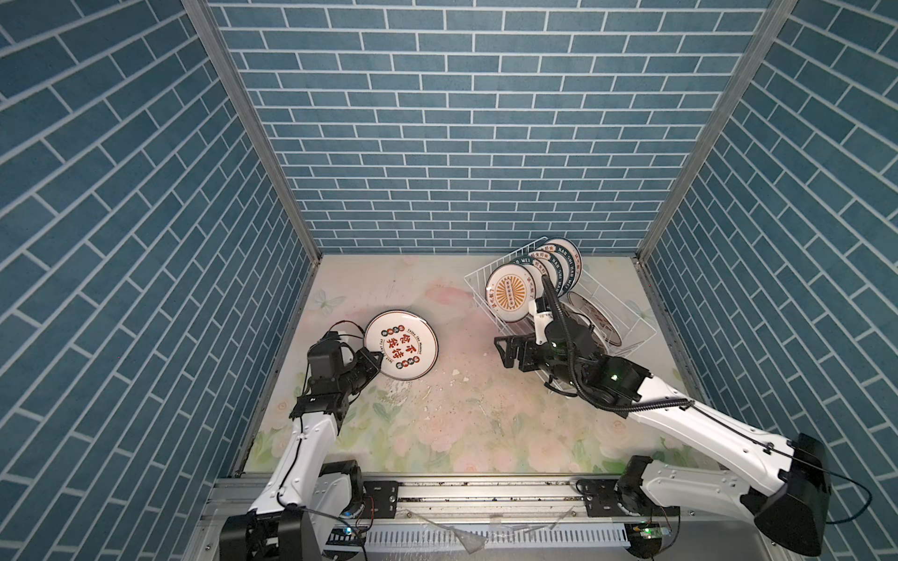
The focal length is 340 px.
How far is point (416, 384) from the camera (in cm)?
92.7
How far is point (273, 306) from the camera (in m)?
1.02
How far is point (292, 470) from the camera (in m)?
0.47
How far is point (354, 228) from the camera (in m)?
1.19
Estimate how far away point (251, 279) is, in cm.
90.1
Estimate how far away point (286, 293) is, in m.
1.08
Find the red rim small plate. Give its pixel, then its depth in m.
(576, 255), 1.030 m
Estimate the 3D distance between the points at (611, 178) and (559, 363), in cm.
70.2
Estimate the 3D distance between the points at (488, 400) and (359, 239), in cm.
71.5
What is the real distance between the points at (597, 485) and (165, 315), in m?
0.95
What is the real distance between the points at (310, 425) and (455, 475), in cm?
38.6
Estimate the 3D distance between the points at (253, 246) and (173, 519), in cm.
61.0
